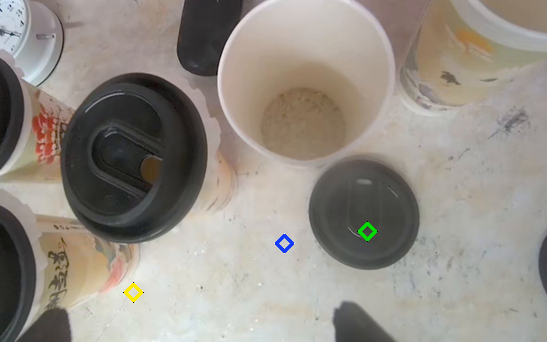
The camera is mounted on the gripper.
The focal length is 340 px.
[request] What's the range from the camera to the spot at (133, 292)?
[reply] 0.342 m from the camera.
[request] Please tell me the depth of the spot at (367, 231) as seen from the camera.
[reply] Around 0.322 m.
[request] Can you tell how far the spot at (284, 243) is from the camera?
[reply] Around 0.341 m.
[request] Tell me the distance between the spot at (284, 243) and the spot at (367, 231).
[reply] About 0.073 m apart.
